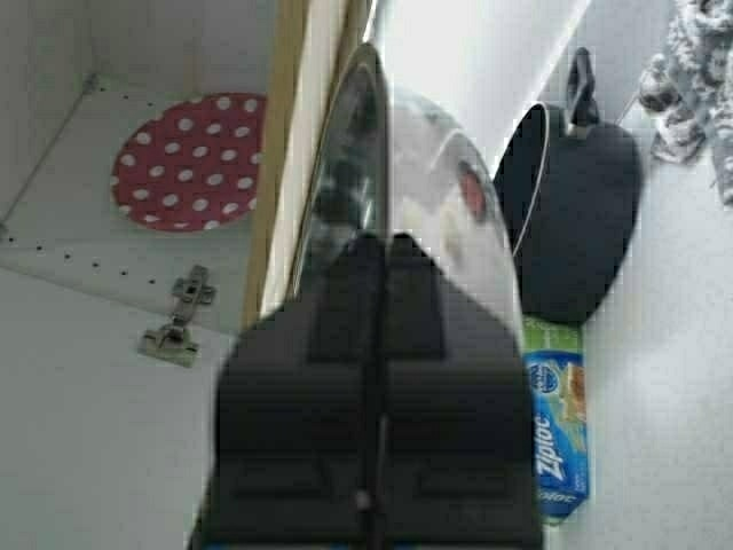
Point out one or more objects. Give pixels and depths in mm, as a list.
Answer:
- cabinet [171,93]: 884 mm

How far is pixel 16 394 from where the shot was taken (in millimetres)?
691

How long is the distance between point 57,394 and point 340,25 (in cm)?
44.6

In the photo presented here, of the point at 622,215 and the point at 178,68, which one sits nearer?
the point at 622,215

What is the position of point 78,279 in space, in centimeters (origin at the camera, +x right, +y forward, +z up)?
(-33.4, 75.5, -2.4)

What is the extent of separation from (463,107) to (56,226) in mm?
453

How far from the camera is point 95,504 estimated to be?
66.3 centimetres

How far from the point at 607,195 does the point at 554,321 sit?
125 mm

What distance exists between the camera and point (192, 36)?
0.820 m

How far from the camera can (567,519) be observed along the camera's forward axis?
1.858 ft

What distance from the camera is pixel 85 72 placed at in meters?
0.850

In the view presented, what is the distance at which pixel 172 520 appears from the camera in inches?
26.35

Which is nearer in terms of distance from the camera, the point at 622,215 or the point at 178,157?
the point at 622,215

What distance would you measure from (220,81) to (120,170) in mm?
155

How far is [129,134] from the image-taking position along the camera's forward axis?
33.34 inches

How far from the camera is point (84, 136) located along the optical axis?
2.725ft

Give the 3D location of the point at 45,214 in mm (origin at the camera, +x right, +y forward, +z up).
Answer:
(-375, 769, 42)
